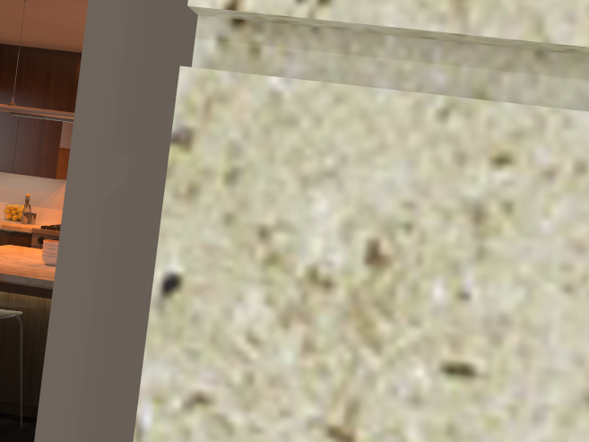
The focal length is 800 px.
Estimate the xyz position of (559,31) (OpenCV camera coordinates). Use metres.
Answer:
(0.08, -0.06, 0.23)

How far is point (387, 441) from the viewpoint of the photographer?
0.80 ft

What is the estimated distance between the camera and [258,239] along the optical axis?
25cm

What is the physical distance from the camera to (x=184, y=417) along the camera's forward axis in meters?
0.25

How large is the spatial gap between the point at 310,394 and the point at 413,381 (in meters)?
0.03

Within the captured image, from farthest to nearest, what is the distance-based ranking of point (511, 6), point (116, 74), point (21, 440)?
point (21, 440) → point (116, 74) → point (511, 6)

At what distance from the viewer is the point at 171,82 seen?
0.33 meters

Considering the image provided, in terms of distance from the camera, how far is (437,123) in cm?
24

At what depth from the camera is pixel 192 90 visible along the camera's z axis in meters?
0.25

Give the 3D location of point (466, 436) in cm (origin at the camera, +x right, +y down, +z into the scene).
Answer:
(5, 6, 24)

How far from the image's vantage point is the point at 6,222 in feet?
24.6

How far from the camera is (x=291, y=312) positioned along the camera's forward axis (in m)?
0.25

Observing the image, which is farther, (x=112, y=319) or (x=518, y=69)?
(x=112, y=319)

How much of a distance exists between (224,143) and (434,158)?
0.07 m

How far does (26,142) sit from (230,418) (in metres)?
7.82

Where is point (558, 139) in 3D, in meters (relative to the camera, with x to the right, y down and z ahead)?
(0.08, -0.02, 0.23)

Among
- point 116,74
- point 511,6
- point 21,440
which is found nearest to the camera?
point 511,6

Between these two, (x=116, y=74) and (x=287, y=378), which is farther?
(x=116, y=74)

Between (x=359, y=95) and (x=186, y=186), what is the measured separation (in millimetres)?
61

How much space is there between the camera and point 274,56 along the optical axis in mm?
259

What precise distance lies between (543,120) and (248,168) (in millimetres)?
91

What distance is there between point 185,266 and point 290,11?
0.28 ft
